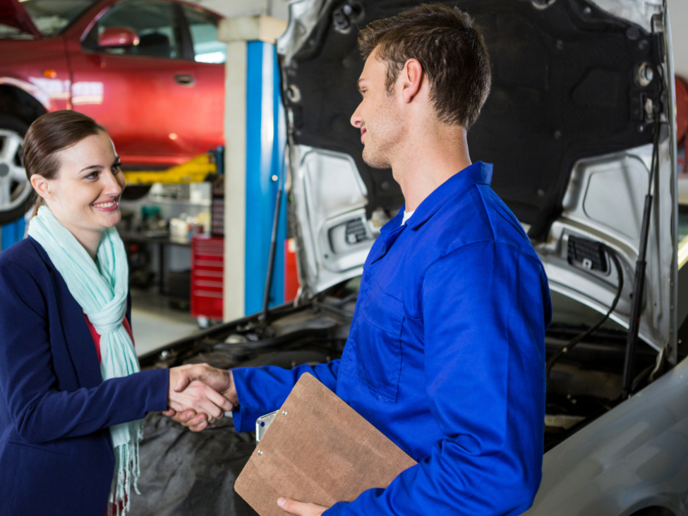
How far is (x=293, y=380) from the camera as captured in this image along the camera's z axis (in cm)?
147

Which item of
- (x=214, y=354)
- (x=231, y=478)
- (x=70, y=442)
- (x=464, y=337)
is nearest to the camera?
(x=464, y=337)

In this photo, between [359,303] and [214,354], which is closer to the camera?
[359,303]

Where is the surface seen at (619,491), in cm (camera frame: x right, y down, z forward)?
(63, 53, 156)

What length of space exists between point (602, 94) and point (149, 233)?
6.54 meters

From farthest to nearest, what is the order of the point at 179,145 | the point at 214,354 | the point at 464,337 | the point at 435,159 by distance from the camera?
the point at 179,145, the point at 214,354, the point at 435,159, the point at 464,337

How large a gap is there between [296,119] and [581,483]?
167 cm

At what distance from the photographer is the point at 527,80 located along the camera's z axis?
1990 mm

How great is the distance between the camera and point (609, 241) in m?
2.12

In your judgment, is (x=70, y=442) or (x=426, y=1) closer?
(x=70, y=442)

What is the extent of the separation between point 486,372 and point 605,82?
132cm

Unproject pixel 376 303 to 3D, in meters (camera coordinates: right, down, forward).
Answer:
(0.05, 0.07, 1.06)

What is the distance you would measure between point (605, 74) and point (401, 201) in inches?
33.2

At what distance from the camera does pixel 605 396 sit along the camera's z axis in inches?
88.0

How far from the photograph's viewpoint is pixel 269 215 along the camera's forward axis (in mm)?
4647

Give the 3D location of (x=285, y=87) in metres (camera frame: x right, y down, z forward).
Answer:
(-0.22, -0.65, 2.51)

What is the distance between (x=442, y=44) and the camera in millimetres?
1028

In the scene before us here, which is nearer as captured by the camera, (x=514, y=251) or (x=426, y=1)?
(x=514, y=251)

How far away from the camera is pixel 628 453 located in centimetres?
162

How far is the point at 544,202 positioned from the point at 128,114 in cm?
291

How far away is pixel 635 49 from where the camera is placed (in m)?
1.77

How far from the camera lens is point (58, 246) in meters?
1.37

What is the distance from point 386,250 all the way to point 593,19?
1.06 metres
